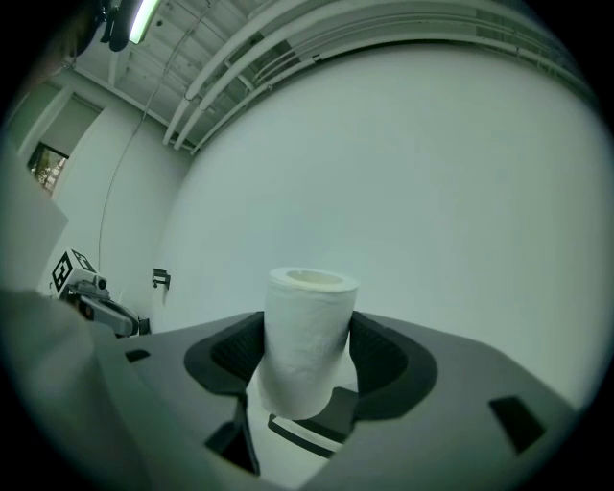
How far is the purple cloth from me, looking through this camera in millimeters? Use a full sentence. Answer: I'd need a view that shows the purple cloth, and this one doesn't.
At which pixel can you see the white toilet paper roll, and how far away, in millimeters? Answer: x=306, y=341, 75 mm
